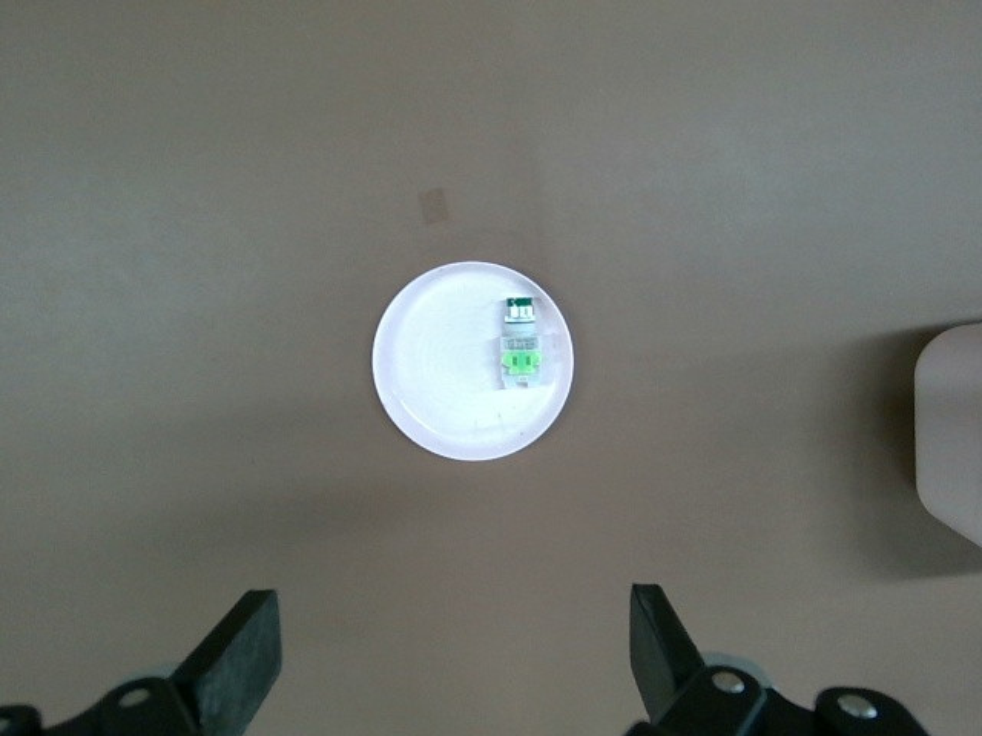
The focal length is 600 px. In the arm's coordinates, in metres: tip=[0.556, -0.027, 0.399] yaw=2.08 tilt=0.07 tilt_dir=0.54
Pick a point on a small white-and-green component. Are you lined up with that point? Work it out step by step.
Small white-and-green component: pixel (522, 339)
Going straight down, the gripper lands at: (484, 373)
Offset right in the picture ~ 0.035 m
Offset up in the picture ~ 0.036 m
Picture right, in the arm's axes = (cos(yaw), sin(yaw)) = (cos(2.08), sin(2.08)) = (-0.487, 0.873)
Picture up, in the arm's axes = (-sin(yaw), cos(yaw)) = (-0.873, -0.487)
Move = offset right * picture right + offset up * picture up = 0.035 * (-0.487, 0.873) + 0.036 * (-0.873, -0.487) = (-0.048, 0.013) m
New position = tip + move = (0.556, -0.027) + (-0.048, 0.013) = (0.508, -0.014) m
Length of the move = sqrt((-0.048)**2 + 0.013**2) = 0.050 m
Lined up (within 0.02 m)? 0.050 >= 0.02, so no
